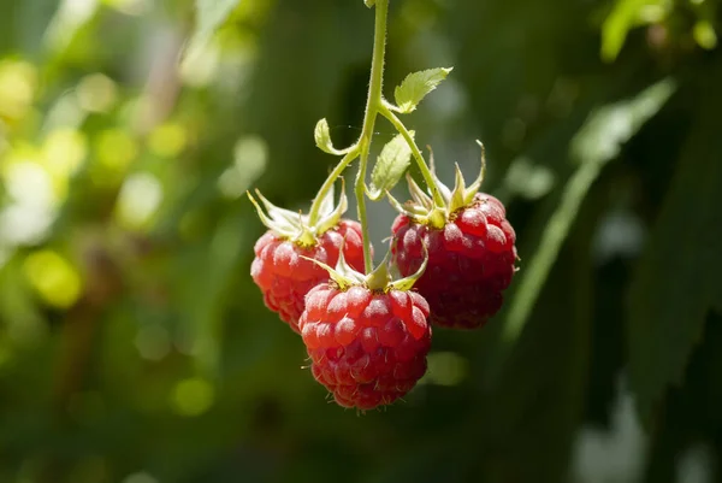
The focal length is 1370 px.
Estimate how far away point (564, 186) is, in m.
0.26
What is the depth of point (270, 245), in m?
0.21
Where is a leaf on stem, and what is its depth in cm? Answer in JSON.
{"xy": [390, 166], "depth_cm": 20.1}
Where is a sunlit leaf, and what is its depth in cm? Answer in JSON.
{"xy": [418, 87], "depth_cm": 19.6}
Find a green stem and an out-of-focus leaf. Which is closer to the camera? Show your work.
Green stem: at (414, 153), depth ≈ 19.7 cm
Out-of-focus leaf: at (575, 190), depth ≈ 25.6 cm
Comparison: 19.7 < 25.6
Answer: green stem
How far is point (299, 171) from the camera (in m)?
0.35
